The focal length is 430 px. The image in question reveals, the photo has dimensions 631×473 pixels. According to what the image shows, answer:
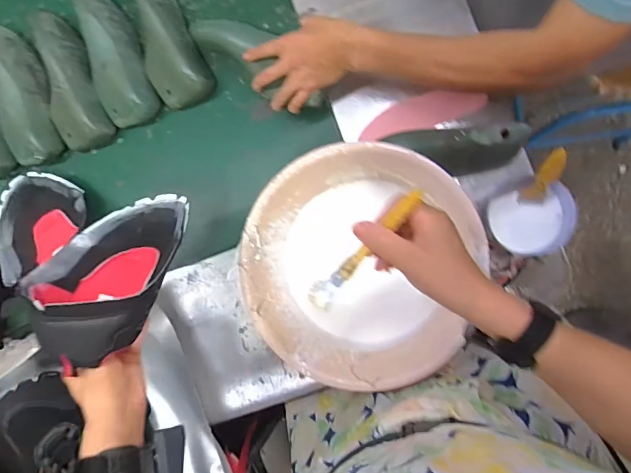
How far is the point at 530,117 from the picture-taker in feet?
4.298

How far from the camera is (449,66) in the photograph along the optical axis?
0.524 m

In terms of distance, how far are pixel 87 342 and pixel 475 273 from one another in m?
0.381

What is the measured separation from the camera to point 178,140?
771mm

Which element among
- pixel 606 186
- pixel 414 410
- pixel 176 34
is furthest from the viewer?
pixel 606 186

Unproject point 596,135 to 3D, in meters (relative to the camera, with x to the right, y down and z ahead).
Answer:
(0.830, -0.298, 1.247)

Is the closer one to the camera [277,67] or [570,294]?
[277,67]

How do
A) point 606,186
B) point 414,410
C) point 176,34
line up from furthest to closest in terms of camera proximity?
point 606,186, point 176,34, point 414,410

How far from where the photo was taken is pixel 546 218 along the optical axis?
0.562 meters

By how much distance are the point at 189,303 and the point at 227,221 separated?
154 millimetres

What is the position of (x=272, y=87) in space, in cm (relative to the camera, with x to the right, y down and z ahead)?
(-6.4, -22.5, 65.3)

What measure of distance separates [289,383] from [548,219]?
17.73 inches

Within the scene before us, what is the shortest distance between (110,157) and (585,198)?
1291 millimetres

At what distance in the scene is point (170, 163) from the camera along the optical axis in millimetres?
779

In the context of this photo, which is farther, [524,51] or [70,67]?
[70,67]

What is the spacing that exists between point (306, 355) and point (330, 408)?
0.114m

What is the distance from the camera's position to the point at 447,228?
37.4 cm

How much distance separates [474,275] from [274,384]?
0.433 metres

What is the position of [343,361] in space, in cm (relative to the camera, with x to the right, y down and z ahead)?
(3.9, 17.1, 58.8)

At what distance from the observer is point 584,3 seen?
45.1 cm

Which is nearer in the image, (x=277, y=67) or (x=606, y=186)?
(x=277, y=67)

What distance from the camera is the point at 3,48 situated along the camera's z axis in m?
0.732

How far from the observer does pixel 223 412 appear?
0.705 meters
